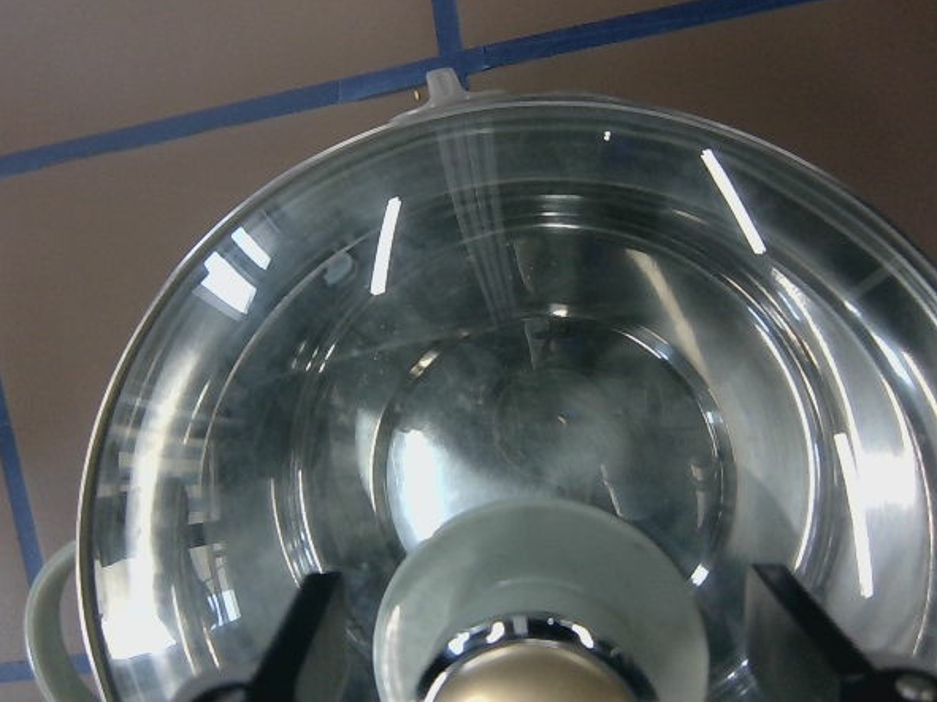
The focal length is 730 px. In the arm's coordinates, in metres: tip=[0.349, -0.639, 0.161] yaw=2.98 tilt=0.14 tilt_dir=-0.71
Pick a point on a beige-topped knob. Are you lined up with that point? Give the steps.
Beige-topped knob: at (525, 671)
Going straight down, the gripper lands at: (541, 592)
Offset right in the picture: about -0.001 m
Offset up in the picture: about 0.001 m
Picture right, in the arm's axes = (cos(yaw), sin(yaw)) = (cos(2.98), sin(2.98)) = (-0.987, 0.161)
Picture up, in the arm's axes = (-sin(yaw), cos(yaw)) = (-0.161, -0.987)
Move = offset right * picture right + offset up * picture up = -0.001 * (-0.987, 0.161) + 0.001 * (-0.161, -0.987) = (0.001, -0.001) m
Goal = tip + move = (0.349, -0.639) + (0.001, -0.001) = (0.350, -0.640) m
Distance to move = sqrt(0.001^2 + (-0.001)^2) = 0.001 m
Lined up (within 0.02 m)? 0.001 < 0.02, so yes
